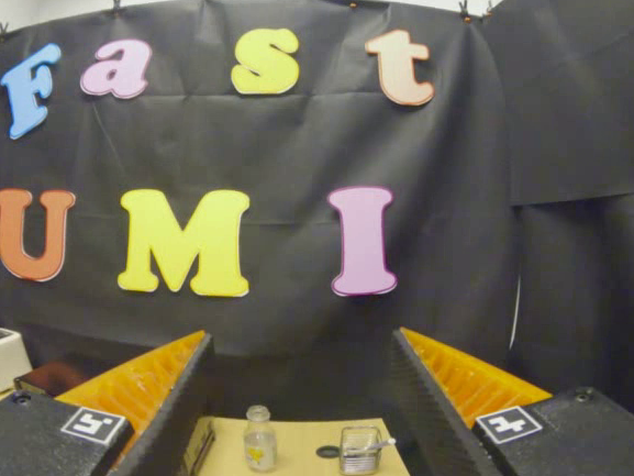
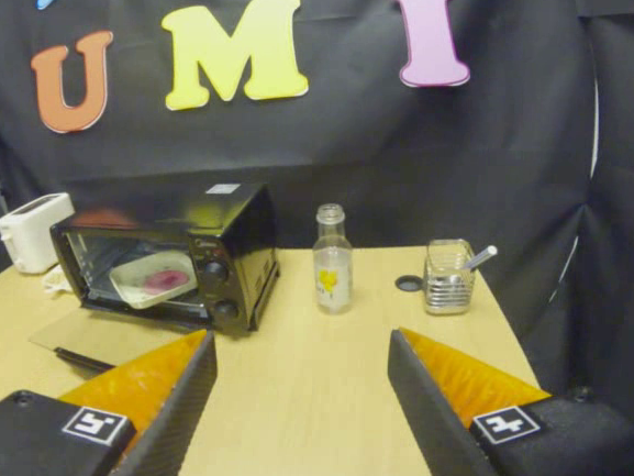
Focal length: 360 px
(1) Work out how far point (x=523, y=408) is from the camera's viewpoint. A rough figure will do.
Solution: Maybe 75 mm.
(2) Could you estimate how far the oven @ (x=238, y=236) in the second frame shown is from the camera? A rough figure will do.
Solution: I'd say 470 mm.
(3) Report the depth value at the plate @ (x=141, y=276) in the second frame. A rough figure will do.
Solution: 549 mm from the camera.
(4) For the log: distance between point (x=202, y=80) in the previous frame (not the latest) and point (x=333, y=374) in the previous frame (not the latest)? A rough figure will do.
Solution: I'd say 949 mm.
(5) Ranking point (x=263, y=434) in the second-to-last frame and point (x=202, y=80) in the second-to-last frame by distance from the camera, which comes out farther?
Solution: Looks like point (x=202, y=80) in the second-to-last frame.
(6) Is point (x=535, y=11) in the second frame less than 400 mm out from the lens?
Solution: no
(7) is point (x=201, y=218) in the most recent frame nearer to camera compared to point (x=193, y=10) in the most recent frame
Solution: yes
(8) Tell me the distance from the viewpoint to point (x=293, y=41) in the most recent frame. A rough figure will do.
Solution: Depth: 639 mm.
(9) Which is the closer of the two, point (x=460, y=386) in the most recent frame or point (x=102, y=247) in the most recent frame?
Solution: I'd say point (x=460, y=386) in the most recent frame.
